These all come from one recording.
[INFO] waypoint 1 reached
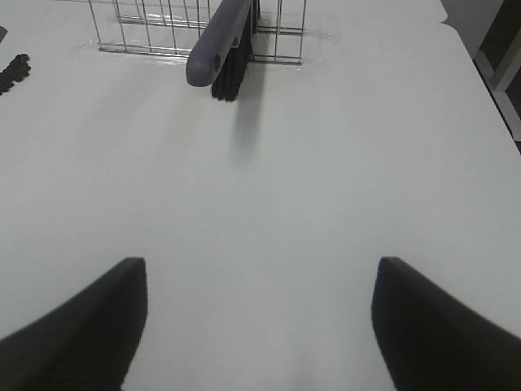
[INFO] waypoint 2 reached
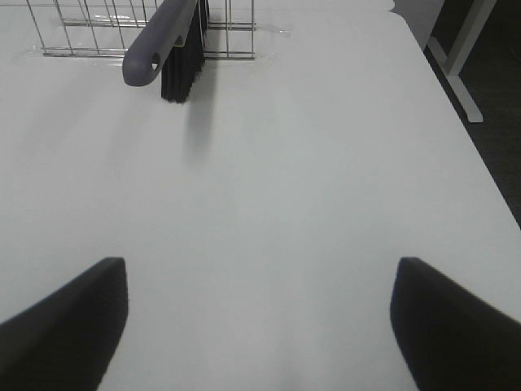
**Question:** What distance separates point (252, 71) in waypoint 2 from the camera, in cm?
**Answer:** 57.3 cm.

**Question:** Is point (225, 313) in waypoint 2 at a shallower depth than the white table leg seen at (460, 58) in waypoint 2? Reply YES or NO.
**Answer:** YES.

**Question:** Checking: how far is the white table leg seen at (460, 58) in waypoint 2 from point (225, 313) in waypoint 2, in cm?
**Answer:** About 149.7 cm.

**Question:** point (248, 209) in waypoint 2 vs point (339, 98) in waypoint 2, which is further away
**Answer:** Point (339, 98) in waypoint 2.

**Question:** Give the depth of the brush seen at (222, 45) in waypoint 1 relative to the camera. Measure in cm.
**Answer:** I'd say 39.1 cm.

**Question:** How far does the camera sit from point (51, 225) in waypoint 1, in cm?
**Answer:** 40.2 cm from the camera.

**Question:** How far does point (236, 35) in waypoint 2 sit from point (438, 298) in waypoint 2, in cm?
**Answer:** 59.7 cm

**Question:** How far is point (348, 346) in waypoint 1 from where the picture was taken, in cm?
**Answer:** It's roughly 33.6 cm from the lens.

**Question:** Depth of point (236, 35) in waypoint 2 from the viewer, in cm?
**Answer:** I'd estimate 63.1 cm.

